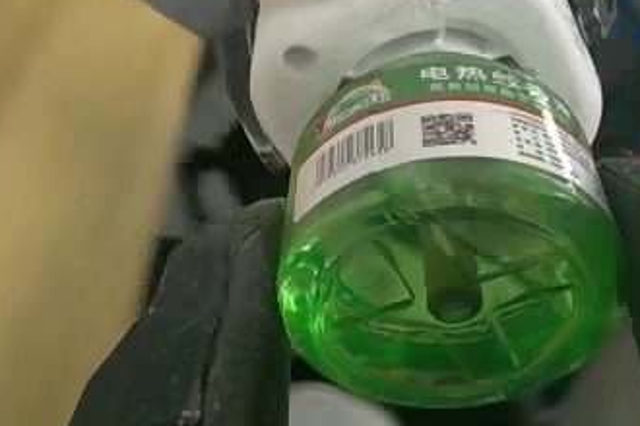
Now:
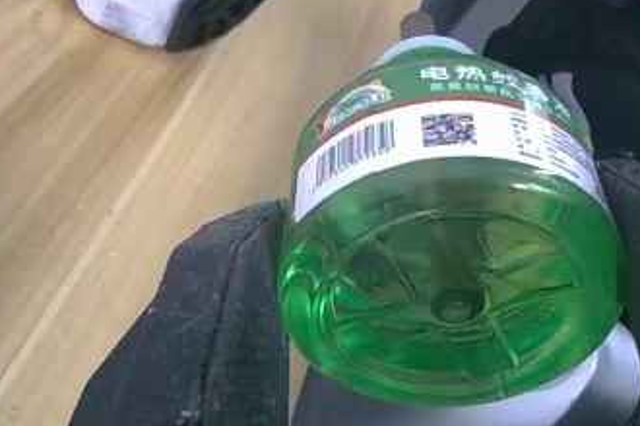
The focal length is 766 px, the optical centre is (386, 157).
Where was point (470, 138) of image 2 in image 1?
moved
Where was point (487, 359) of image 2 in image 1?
on the gripper
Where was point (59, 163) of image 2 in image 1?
out of view
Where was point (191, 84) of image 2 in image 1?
out of view
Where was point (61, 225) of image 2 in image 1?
out of view
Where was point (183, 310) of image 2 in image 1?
on the gripper
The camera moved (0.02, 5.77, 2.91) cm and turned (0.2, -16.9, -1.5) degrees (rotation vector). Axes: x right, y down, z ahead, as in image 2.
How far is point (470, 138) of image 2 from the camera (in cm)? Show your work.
Match in image 1: it moved, so can't triangulate
Estimated depth ≈ 8.8 cm
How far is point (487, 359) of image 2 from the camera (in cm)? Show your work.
Match in image 1: it moves with the camera, so can't triangulate
Estimated depth ≈ 10.2 cm
